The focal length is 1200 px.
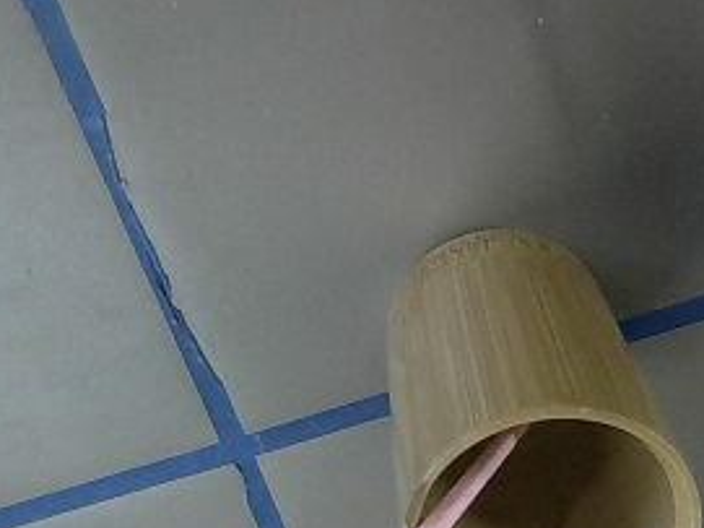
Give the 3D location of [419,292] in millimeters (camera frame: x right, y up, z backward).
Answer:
(23, -10, -412)

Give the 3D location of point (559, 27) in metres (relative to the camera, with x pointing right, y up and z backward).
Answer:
(0.069, 0.078, -0.400)

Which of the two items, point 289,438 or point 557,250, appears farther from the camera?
point 289,438

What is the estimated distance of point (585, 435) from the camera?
0.40 metres

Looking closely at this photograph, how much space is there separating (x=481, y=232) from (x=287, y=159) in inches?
2.89

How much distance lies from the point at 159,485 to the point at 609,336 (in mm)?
195

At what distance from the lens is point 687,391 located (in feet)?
1.49

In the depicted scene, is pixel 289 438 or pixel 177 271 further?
pixel 289 438

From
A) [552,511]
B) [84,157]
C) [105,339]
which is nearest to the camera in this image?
[552,511]

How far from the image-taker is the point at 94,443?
46.1 centimetres

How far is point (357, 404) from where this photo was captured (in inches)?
17.94

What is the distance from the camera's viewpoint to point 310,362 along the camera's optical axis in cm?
44.9

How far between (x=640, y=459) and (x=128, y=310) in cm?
19.2

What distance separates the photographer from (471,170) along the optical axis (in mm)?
419

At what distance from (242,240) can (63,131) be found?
71 millimetres

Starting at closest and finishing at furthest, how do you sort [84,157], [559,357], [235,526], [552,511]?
[559,357] → [552,511] → [84,157] → [235,526]

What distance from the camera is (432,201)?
424 mm

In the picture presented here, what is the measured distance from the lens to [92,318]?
44.0cm

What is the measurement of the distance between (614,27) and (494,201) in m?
0.07

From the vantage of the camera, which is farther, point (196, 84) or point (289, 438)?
point (289, 438)

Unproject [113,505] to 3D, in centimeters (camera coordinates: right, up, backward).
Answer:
(-9.4, -9.5, -47.3)

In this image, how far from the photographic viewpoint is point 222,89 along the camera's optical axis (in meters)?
0.41

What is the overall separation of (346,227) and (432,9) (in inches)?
3.19
